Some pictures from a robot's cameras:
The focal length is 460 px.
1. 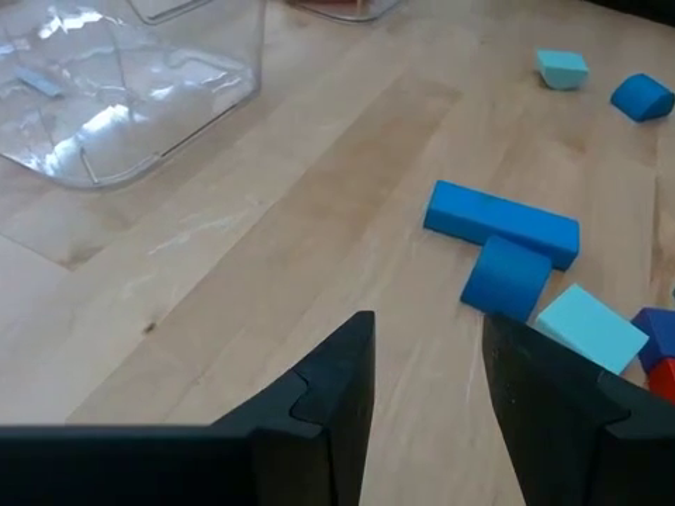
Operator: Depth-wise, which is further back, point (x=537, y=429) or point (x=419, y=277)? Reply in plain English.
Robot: It would be point (x=419, y=277).
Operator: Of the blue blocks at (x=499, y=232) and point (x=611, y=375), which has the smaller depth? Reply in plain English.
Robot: Point (x=611, y=375), it seems.
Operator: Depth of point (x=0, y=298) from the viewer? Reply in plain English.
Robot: I'd say 7.5 inches.
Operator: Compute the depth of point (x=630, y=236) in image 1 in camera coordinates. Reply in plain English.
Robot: Point (x=630, y=236) in image 1 sits about 9.2 inches away.
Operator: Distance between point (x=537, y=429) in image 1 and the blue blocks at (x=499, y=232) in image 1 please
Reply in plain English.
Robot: About 6.0 inches.
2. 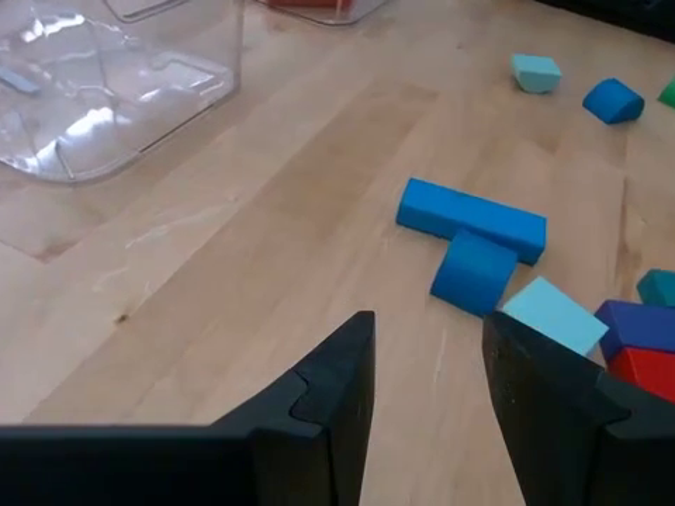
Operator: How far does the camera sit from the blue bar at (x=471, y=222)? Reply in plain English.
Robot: Estimated at 8.7 inches.
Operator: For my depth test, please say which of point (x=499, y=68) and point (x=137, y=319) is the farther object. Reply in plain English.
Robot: Point (x=499, y=68), by depth.
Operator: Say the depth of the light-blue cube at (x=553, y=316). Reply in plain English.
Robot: Estimated at 7.1 inches.
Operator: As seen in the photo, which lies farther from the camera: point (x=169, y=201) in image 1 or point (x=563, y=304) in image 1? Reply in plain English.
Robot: Point (x=169, y=201) in image 1 is deeper.
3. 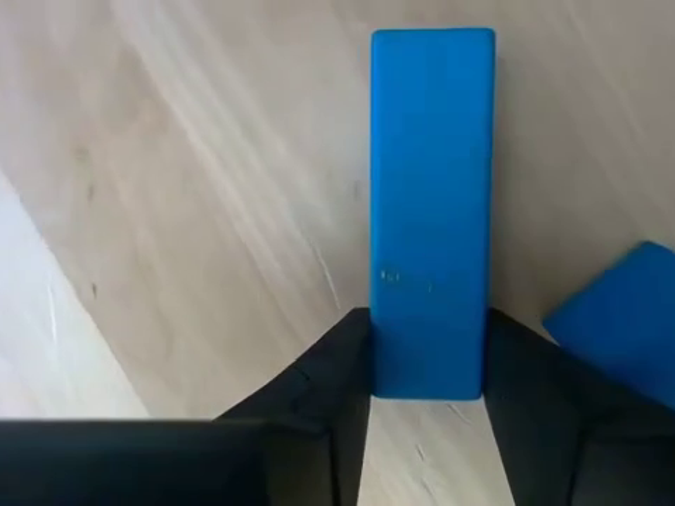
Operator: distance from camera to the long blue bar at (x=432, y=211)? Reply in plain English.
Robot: Approximately 3.4 inches.
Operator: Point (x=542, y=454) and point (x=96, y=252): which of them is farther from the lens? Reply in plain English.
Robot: It would be point (x=96, y=252).
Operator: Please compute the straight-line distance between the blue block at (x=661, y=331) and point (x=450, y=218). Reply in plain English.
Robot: I'd say 1.7 inches.
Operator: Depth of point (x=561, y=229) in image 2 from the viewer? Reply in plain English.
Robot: The camera is 9.6 inches from point (x=561, y=229) in image 2.
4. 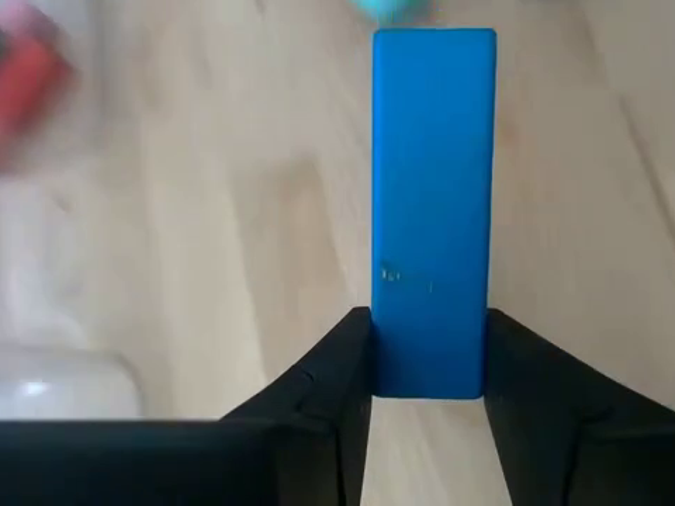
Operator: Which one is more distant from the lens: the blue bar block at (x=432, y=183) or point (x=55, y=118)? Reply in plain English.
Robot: Point (x=55, y=118), it's more distant.
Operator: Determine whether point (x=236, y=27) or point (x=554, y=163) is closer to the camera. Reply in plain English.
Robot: The nearer one is point (x=554, y=163).
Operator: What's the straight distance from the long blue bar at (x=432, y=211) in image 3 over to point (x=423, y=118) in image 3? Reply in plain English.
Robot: approx 0.7 inches
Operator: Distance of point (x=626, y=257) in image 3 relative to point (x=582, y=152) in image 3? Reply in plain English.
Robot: My estimate is 0.9 inches.
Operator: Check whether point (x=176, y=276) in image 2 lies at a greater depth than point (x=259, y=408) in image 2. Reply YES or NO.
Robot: YES
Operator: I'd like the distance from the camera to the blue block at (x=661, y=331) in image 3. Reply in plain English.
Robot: Depth: 3.0 inches.
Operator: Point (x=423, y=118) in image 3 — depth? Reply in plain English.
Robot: It's 3.3 inches away.
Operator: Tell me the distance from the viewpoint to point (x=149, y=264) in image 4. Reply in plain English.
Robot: Close to 9.6 inches.
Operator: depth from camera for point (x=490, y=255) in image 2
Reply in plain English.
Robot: Roughly 7.8 inches.
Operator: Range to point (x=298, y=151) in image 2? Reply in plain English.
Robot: 10.7 inches.
